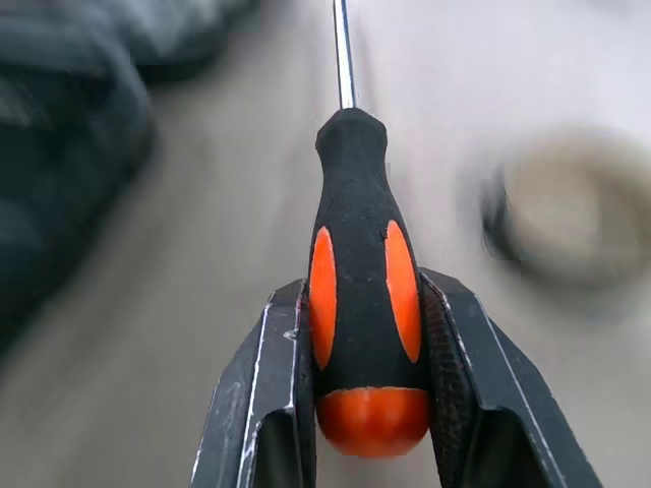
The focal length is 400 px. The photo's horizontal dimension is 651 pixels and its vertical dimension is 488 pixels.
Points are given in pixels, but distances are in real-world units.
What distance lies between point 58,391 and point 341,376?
2.89 inches

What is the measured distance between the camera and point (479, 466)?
6.0cm

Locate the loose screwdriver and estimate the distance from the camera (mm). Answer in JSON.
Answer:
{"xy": [363, 263], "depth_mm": 80}

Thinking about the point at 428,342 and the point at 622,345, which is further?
the point at 622,345

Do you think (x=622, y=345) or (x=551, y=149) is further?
(x=551, y=149)

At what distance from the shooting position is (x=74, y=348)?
10.3 centimetres

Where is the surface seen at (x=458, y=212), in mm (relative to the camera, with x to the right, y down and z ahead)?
(42, -10, 122)

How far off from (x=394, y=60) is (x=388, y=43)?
11 millimetres

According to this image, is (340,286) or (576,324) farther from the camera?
(576,324)

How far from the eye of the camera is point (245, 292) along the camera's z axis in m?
0.111

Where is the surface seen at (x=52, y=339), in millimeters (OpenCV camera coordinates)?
(-70, 25, 104)

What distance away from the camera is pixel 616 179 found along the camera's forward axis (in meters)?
0.124

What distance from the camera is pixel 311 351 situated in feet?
0.254

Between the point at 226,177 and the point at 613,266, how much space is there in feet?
0.389

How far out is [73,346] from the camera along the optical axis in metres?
0.103

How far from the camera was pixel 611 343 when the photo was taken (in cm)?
10.1

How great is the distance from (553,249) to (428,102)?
0.227 ft

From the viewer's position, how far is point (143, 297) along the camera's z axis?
110mm
